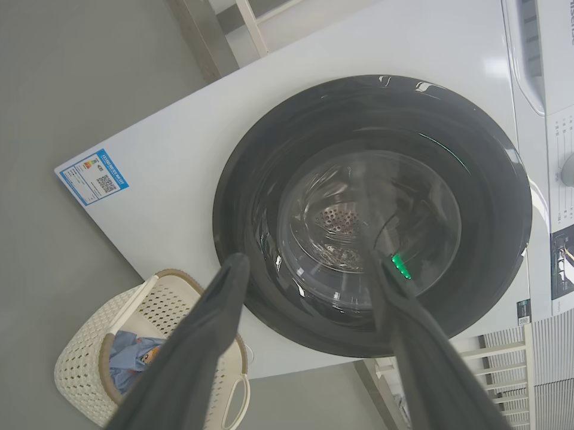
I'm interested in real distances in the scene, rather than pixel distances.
Point (422, 329) to point (461, 130), how far? -> 360 millimetres.
Give the depth of point (46, 292) relative to the camera. -> 451 millimetres.
how much deeper in the frame is point (461, 130) than point (422, 329) -> 276 millimetres.
How far from the camera would you say point (46, 55) is? -> 563 millimetres.
Between point (329, 304) and point (220, 150), which is nearer the lens? -> Point (220, 150).
For this image, determine the depth of point (110, 73). -> 665 millimetres.
How far off is point (46, 55) from point (220, 150)? -> 434 millimetres.
